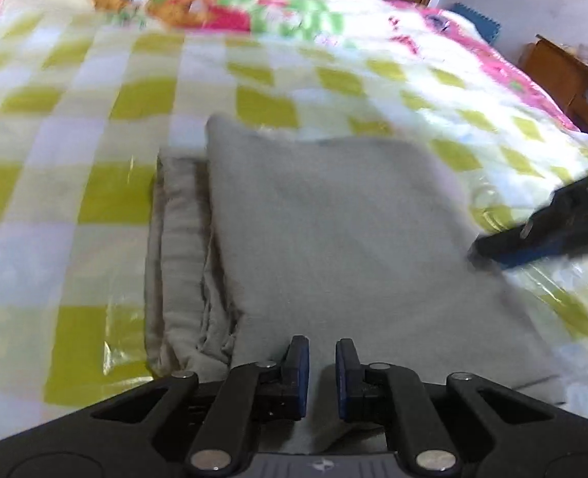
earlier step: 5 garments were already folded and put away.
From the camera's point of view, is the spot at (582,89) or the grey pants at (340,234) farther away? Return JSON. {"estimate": "spot at (582,89)"}
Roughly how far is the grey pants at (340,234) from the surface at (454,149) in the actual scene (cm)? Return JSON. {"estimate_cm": 25.5}
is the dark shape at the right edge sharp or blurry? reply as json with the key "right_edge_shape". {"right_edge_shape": "blurry"}
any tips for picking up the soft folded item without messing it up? grip all the layers together and lift slowly
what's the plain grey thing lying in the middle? it's a folded piece of grey fabric, likely some clothing.
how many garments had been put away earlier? 5 garments
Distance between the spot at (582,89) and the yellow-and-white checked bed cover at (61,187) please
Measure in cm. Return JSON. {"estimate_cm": 161.1}
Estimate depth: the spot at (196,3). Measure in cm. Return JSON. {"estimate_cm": 54.7}
